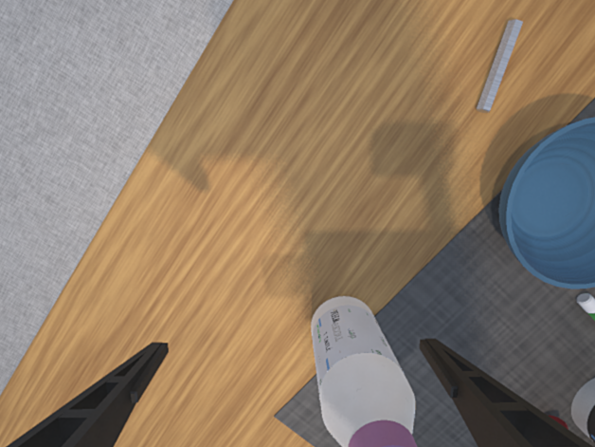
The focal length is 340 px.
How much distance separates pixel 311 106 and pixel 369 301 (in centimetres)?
14.5

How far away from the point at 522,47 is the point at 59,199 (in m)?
1.051

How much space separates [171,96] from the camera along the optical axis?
0.871m

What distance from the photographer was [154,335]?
0.841ft

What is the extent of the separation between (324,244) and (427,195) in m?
0.080

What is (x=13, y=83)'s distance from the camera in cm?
85.5

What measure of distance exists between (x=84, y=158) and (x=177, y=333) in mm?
833

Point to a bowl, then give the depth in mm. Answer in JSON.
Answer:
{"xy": [557, 207], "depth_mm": 238}

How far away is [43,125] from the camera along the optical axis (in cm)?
87.7

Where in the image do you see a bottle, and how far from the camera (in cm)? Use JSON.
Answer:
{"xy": [360, 380], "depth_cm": 16.5}

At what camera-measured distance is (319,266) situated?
248 mm

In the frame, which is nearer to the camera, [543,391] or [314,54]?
[314,54]

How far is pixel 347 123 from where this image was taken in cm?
22.8

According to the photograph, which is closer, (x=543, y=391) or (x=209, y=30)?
(x=543, y=391)

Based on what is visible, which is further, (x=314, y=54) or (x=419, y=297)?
(x=419, y=297)

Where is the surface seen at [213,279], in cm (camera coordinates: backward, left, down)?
(-24.8, 6.1, 4.1)

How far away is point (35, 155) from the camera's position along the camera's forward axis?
89.2cm

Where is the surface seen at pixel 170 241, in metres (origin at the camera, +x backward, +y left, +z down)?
(-0.242, 0.090, 0.013)

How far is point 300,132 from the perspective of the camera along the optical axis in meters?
0.228
